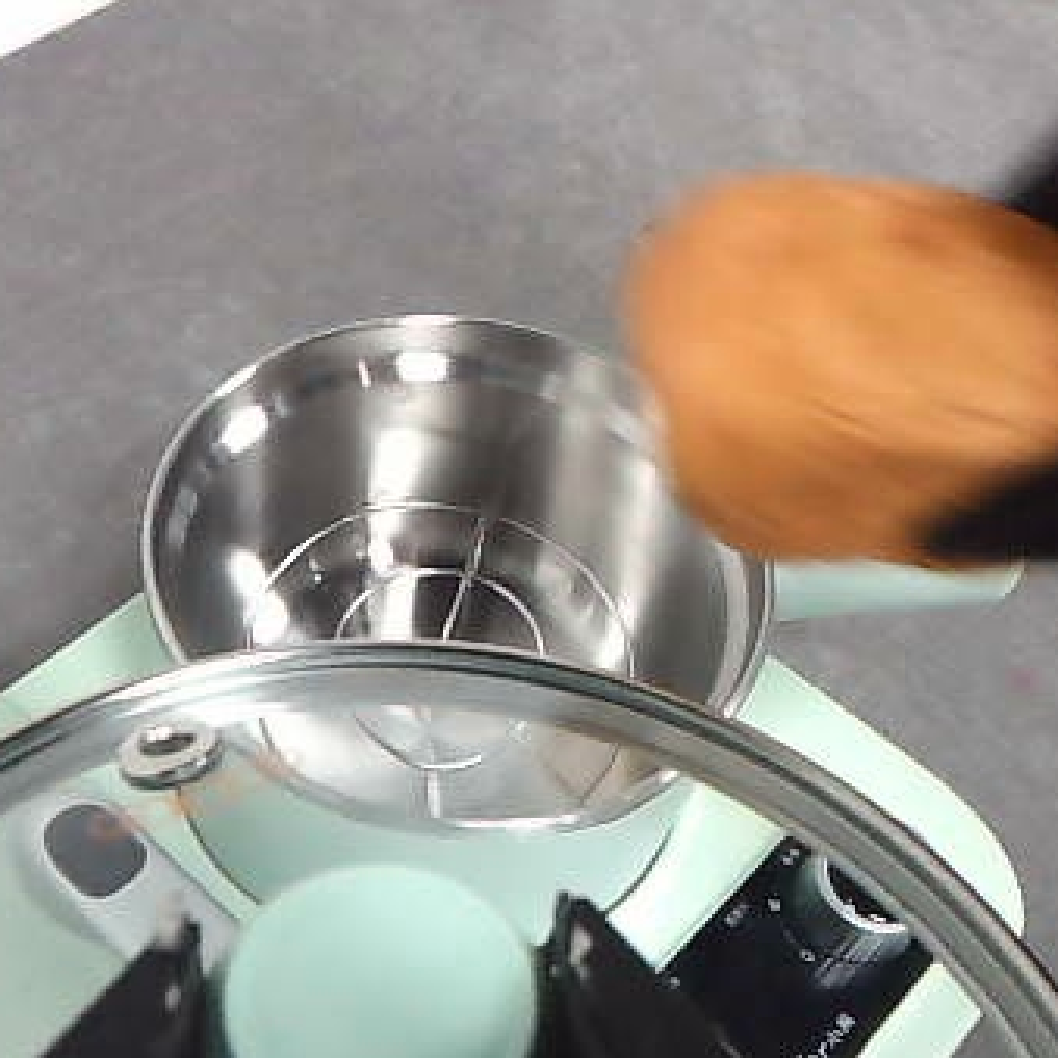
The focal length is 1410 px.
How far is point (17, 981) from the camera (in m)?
0.34
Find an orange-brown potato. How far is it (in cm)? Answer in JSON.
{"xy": [866, 351], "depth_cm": 16.9}
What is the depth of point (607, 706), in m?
0.19
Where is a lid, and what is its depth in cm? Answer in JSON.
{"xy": [859, 969], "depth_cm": 37.8}
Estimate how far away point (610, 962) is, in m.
0.11
